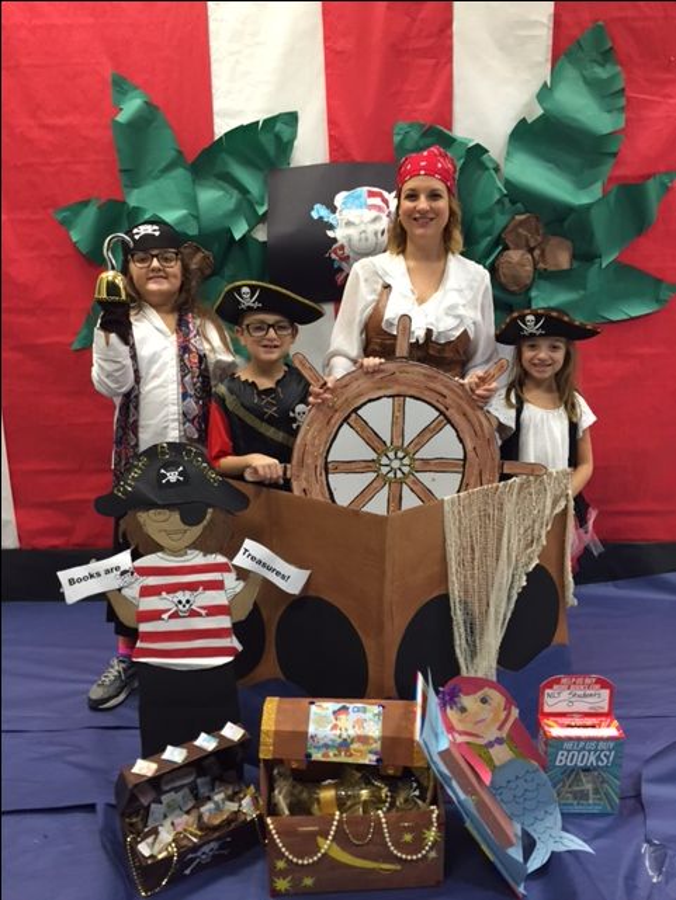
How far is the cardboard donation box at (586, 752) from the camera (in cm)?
159.8
